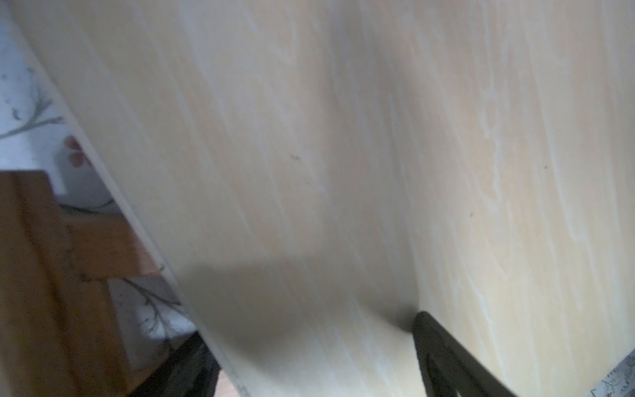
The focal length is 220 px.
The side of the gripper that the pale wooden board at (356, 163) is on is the right.
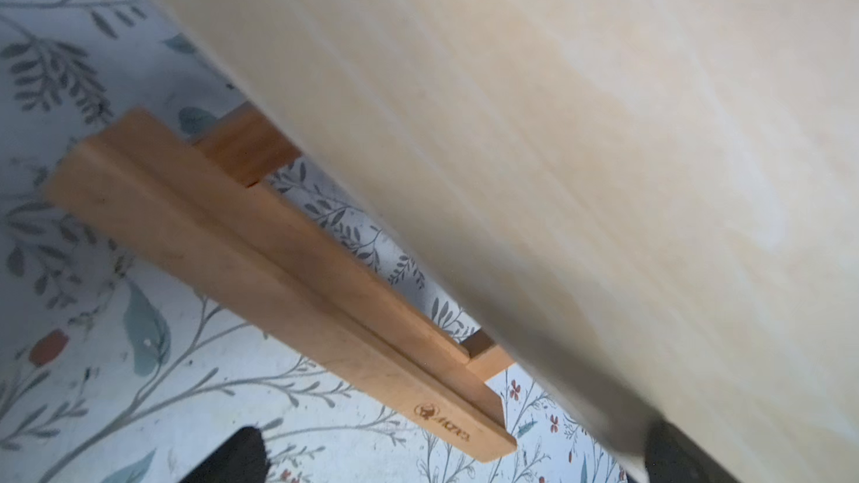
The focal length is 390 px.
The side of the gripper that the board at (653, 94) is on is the right.
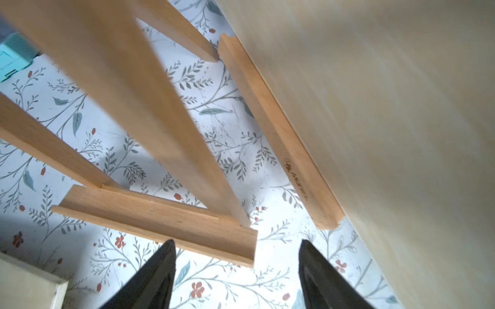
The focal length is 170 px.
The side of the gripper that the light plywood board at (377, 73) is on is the right.
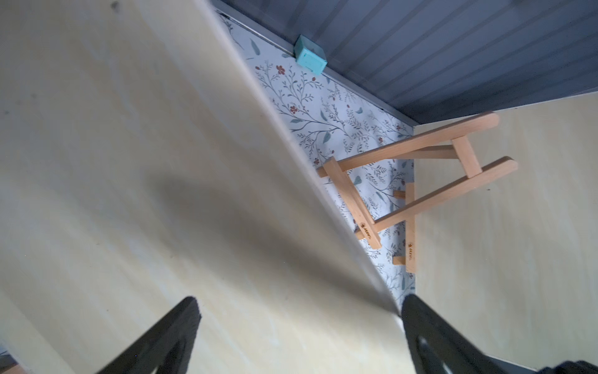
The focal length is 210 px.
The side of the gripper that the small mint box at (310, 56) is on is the right.
